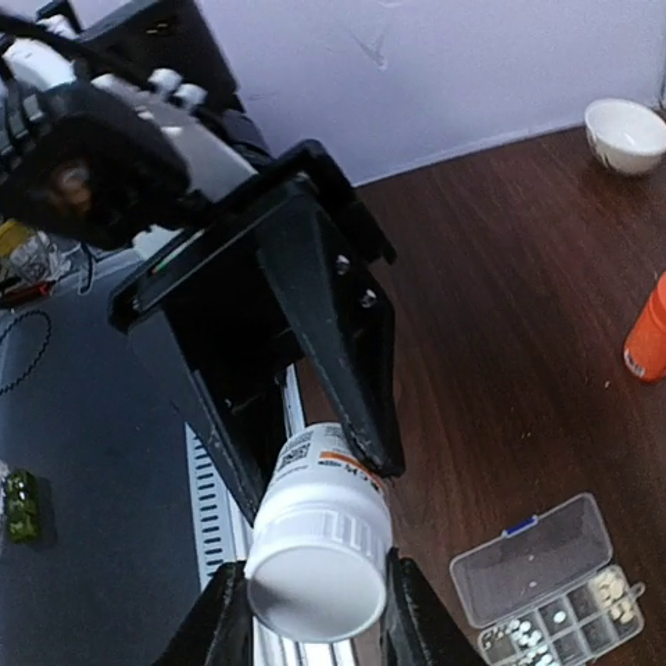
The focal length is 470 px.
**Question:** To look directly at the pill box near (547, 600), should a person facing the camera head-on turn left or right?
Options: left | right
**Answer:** left

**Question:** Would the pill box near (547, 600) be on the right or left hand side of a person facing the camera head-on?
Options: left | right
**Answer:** left

